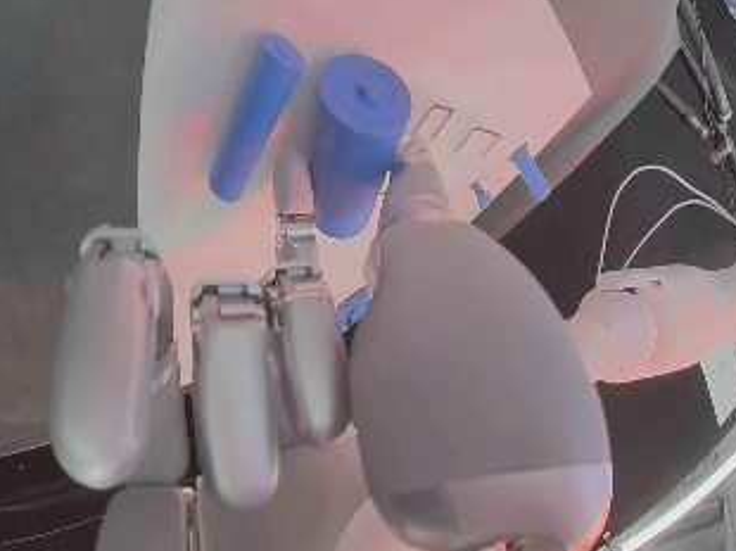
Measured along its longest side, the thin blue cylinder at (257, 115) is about 4.8 centimeters.
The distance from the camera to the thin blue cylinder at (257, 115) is 8.8 centimeters.
